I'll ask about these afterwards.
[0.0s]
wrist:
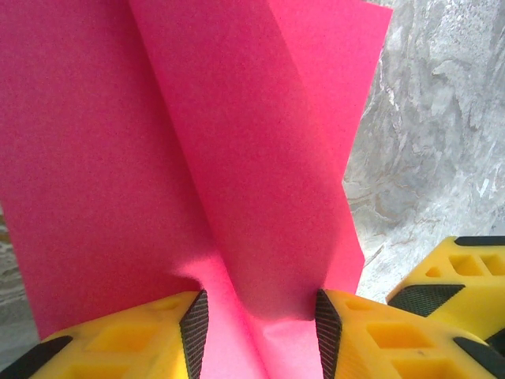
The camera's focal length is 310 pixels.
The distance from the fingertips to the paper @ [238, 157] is 4.8 cm.
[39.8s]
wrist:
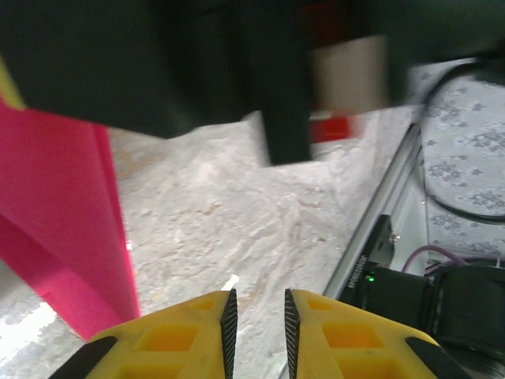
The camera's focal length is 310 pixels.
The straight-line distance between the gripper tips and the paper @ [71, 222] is 7.4 cm.
